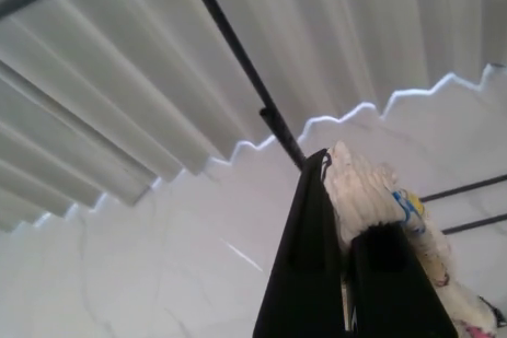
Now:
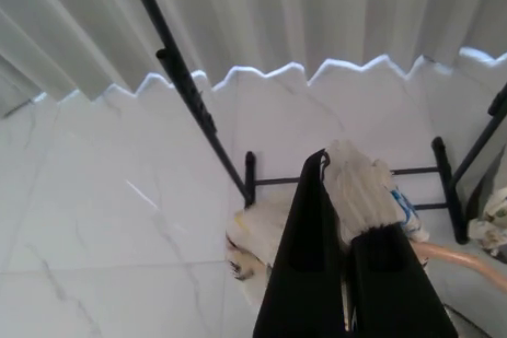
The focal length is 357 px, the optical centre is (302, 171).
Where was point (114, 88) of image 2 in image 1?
[212, 161]
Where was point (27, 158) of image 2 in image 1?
[154, 234]
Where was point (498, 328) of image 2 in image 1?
out of view
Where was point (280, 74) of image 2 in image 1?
[353, 116]
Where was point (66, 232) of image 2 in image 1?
[194, 293]
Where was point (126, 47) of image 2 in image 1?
[218, 124]
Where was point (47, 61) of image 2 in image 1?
[159, 150]
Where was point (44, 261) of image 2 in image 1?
[180, 322]
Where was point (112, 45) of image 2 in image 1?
[207, 125]
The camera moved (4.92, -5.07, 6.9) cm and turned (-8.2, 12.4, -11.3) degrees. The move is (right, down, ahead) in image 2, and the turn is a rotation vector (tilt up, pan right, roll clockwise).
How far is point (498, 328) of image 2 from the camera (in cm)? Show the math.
Match in image 1: out of view, so can't triangulate
Depth ≈ 106.0 cm
